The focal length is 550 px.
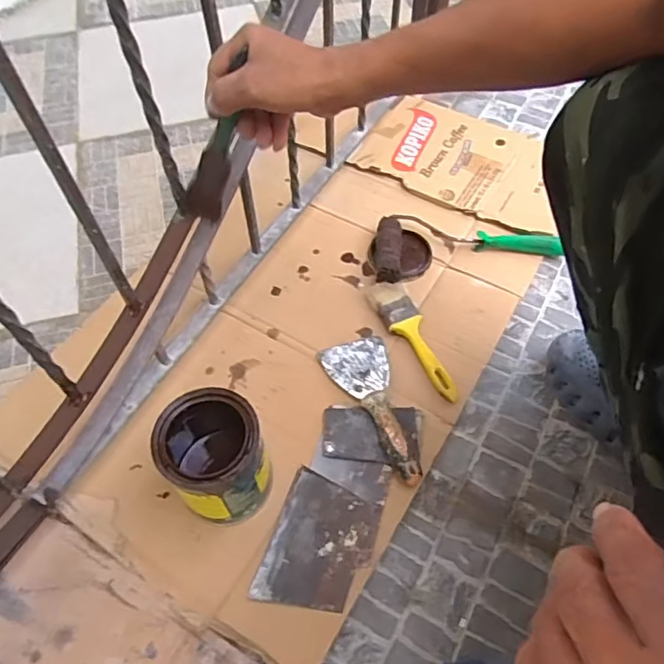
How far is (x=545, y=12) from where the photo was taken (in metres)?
0.383

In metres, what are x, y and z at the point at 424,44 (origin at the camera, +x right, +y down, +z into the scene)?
(0.070, -0.215, 0.412)

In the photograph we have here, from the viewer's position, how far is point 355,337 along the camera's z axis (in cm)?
77.2

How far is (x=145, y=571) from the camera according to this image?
1.974 ft

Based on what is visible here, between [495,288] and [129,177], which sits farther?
[129,177]

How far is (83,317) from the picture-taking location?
0.820m

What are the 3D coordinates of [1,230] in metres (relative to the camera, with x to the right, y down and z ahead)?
(-0.569, -0.175, 0.948)

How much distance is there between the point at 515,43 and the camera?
40.3cm

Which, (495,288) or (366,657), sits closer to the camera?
(366,657)

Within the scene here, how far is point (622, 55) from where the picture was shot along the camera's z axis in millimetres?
396

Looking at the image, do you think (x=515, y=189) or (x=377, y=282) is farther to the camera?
(x=515, y=189)

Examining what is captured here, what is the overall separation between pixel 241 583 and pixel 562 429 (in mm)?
429

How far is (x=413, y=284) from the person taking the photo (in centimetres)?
80.7

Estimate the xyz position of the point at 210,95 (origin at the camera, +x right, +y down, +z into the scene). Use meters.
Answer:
(-0.104, -0.204, 0.474)

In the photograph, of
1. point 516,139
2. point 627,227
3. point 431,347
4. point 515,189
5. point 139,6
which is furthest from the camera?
point 139,6

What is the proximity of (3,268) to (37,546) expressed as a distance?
0.484 m

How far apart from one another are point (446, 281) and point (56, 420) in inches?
21.45

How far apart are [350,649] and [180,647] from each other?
0.570 ft

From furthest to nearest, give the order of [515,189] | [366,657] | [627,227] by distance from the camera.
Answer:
[515,189]
[366,657]
[627,227]

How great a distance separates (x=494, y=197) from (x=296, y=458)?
1.795 ft

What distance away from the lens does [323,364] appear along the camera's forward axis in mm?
739

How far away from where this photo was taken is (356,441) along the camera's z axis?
2.199 ft
